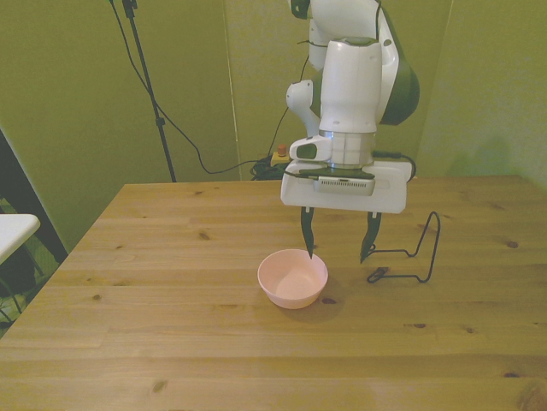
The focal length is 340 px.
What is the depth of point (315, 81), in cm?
53.1
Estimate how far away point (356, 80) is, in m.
0.457
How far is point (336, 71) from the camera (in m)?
0.463
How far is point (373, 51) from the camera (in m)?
0.456
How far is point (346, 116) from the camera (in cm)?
47.7
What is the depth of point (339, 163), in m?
0.497
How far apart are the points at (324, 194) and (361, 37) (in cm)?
33.6
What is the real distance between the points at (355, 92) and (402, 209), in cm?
19.2
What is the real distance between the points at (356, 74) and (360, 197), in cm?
18.1
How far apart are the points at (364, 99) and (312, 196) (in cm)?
16.6
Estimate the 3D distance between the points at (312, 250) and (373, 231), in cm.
10.6
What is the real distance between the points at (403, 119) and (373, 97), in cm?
11.9
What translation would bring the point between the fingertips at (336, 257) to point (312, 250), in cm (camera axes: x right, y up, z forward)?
-4.3, 1.3, -0.7
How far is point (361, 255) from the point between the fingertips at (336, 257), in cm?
4.5
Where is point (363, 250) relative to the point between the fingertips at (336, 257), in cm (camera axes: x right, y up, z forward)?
4.1, 1.5, -2.6
